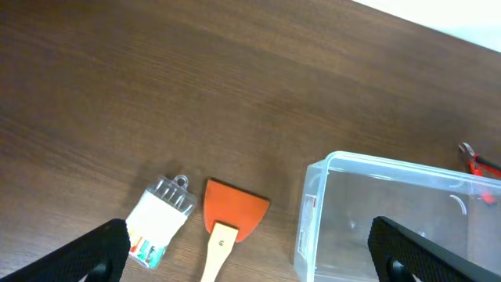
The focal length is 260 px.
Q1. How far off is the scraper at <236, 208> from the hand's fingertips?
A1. 28.3 cm.

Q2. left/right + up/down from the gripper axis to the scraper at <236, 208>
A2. To line the gripper up with the scraper at <236, 208> in its own frame, it should move 2.2 cm to the left and 17.8 cm down.

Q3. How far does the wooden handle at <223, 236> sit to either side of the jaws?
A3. 3.9 cm to the left to line up with the wooden handle at <223, 236>.

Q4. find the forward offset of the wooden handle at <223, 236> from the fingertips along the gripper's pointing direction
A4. About 19.0 cm.

